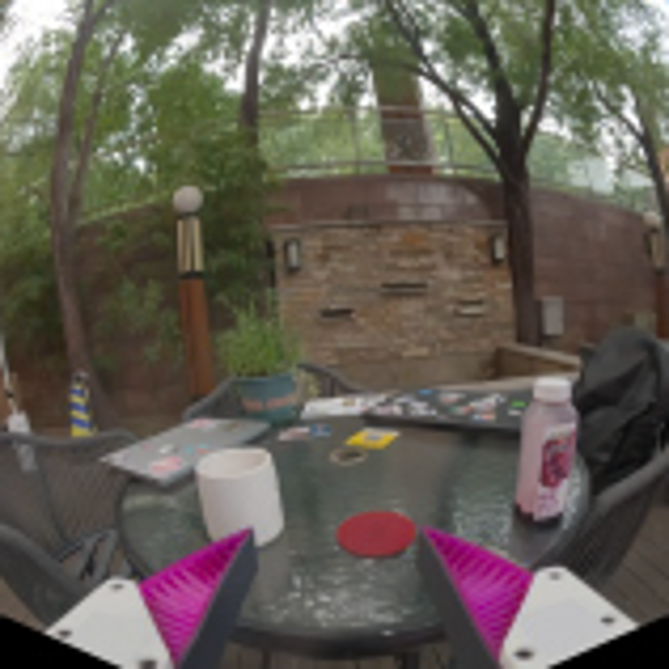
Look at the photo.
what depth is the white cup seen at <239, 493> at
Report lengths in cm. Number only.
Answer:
34.6
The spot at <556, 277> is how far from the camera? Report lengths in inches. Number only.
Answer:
148.0
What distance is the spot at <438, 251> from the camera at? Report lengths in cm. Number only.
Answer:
366.1
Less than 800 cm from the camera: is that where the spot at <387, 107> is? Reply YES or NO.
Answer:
YES
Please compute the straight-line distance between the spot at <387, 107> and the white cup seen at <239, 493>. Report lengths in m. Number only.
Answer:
4.193
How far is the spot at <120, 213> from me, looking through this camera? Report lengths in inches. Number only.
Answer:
112.4
